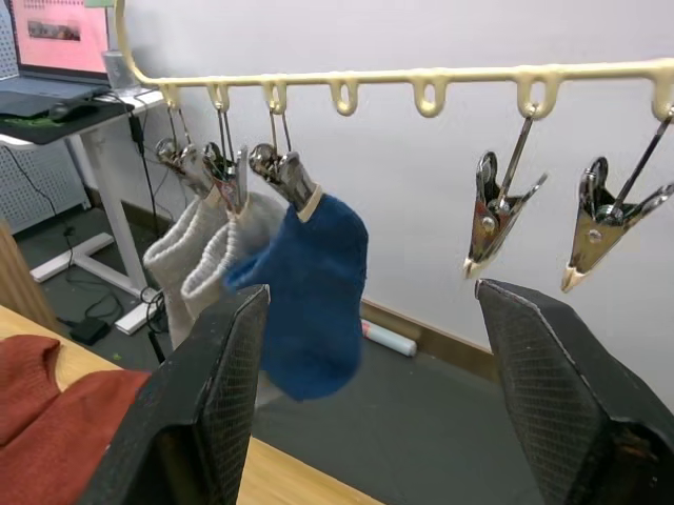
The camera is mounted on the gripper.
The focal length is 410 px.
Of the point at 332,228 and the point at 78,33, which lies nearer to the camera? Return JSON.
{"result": "point at 332,228"}
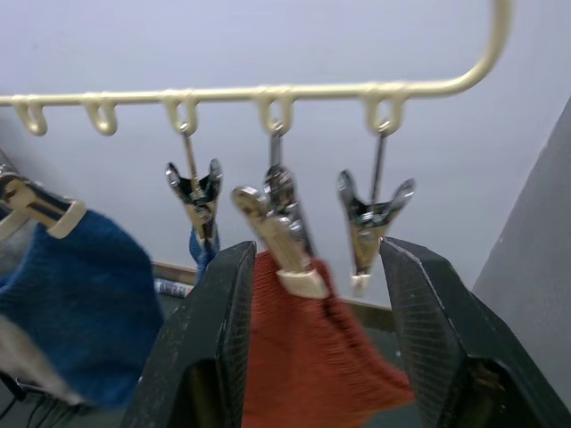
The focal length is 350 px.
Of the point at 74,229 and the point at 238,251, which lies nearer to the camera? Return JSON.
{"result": "point at 238,251"}
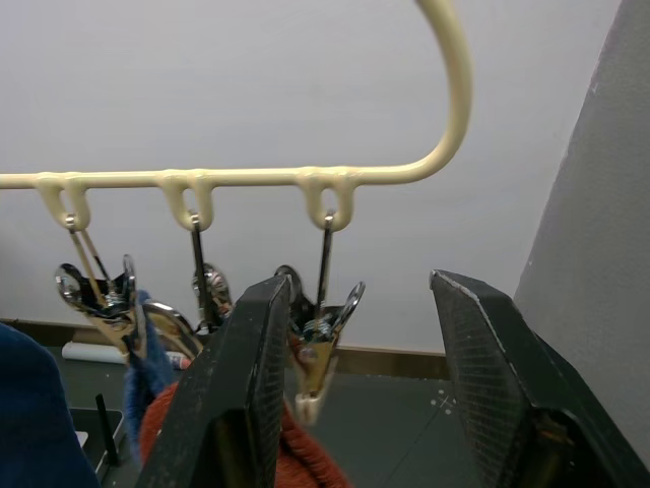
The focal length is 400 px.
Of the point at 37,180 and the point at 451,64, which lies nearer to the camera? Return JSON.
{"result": "point at 451,64"}
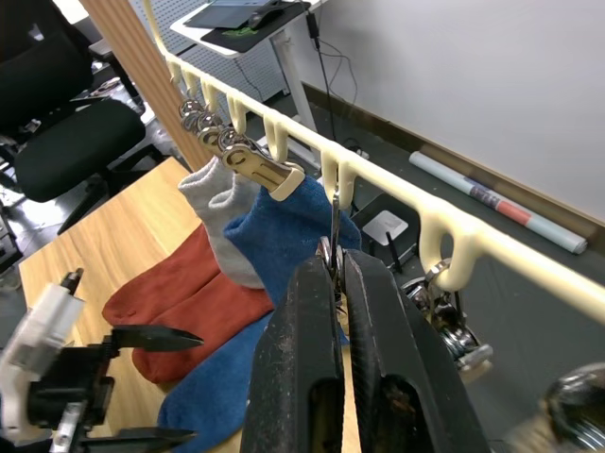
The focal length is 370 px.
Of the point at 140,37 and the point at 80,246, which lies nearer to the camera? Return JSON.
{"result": "point at 140,37"}
